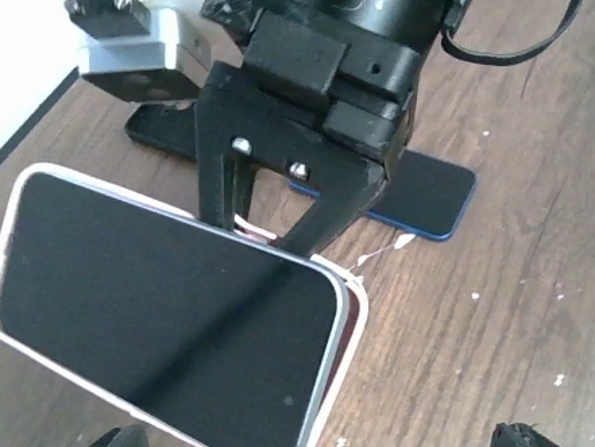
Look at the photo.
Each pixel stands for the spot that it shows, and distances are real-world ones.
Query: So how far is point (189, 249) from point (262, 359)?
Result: 0.045m
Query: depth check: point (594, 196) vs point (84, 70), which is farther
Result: point (594, 196)
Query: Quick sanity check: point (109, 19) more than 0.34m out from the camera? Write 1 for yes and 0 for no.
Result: 0
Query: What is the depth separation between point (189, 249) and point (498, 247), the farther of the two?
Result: 0.209m
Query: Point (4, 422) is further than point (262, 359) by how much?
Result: 0.217m
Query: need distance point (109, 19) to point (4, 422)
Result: 0.331m
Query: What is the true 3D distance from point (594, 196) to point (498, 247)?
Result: 0.088m
